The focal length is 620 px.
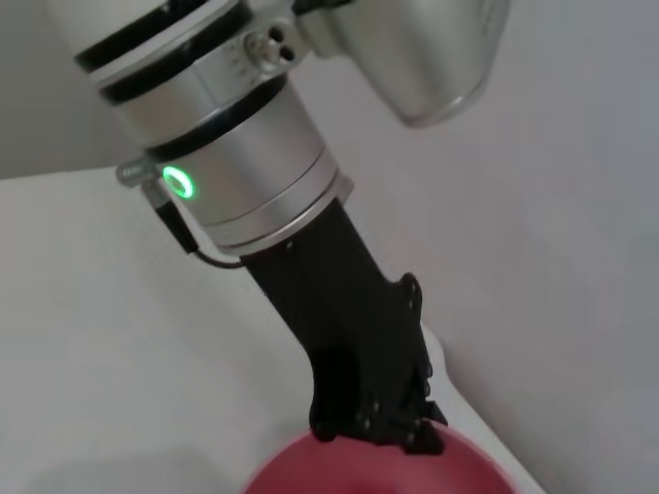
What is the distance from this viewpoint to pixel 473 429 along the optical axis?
0.555 meters

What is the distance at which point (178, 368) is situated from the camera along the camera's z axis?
51.9 centimetres

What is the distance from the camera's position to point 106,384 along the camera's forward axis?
0.497 metres
